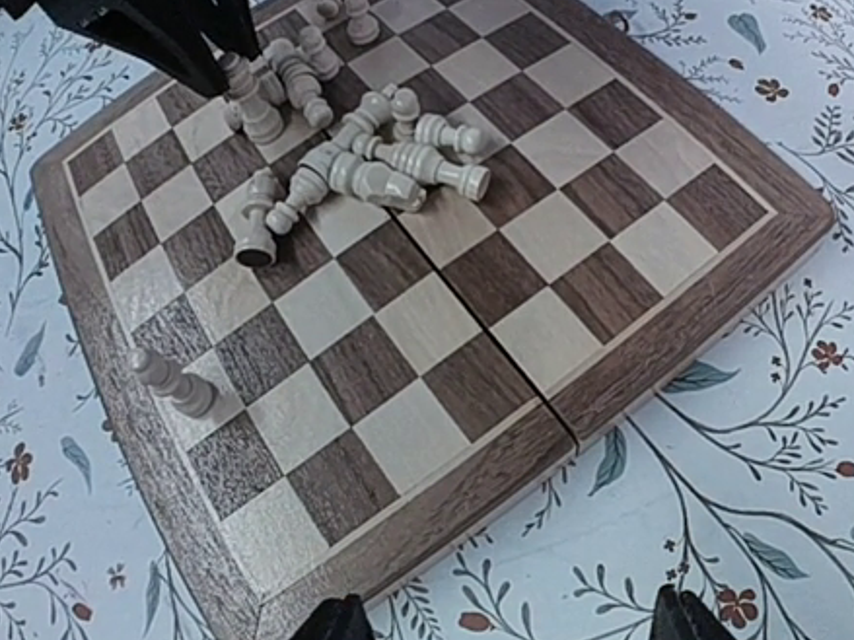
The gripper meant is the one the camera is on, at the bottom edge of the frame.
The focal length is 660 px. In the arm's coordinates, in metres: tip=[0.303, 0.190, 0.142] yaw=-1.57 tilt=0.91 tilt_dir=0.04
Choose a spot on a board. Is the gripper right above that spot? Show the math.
Board: at (419, 360)
Where the gripper would land: (529, 609)
Offset right in the image ≈ -0.035 m
Offset up in the image ≈ 0.087 m
Image right, in the arm's axes = (cos(yaw), sin(yaw)) = (cos(-1.57), sin(-1.57)) = (0.001, -1.000)
Image up, in the arm's axes = (-sin(yaw), cos(yaw)) = (1.000, 0.001)
Move = offset right * image right + offset up * image up = -0.035 * (0.001, -1.000) + 0.087 * (1.000, 0.001) = (0.087, 0.035) m
Target = tip + move = (0.303, 0.190) + (0.087, 0.035) = (0.390, 0.225) m
Length of the move = sqrt(0.087^2 + 0.035^2) = 0.094 m
Lined up (within 0.02 m)? 0.094 >= 0.02, so no
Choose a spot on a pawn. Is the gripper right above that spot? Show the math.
Pawn: at (362, 24)
Where the gripper would land: (529, 609)
Offset right in the image ≈ -0.068 m
Offset up in the image ≈ 0.256 m
Image right, in the arm's axes = (cos(yaw), sin(yaw)) = (cos(-1.57), sin(-1.57)) = (0.001, -1.000)
Image up, in the arm's axes = (-sin(yaw), cos(yaw)) = (1.000, 0.001)
Move = offset right * image right + offset up * image up = -0.068 * (0.001, -1.000) + 0.256 * (1.000, 0.001) = (0.256, 0.068) m
Target = tip + move = (0.303, 0.190) + (0.256, 0.068) = (0.559, 0.258) m
Length of the move = sqrt(0.256^2 + 0.068^2) = 0.265 m
Lined up (within 0.02 m)? 0.265 >= 0.02, so no
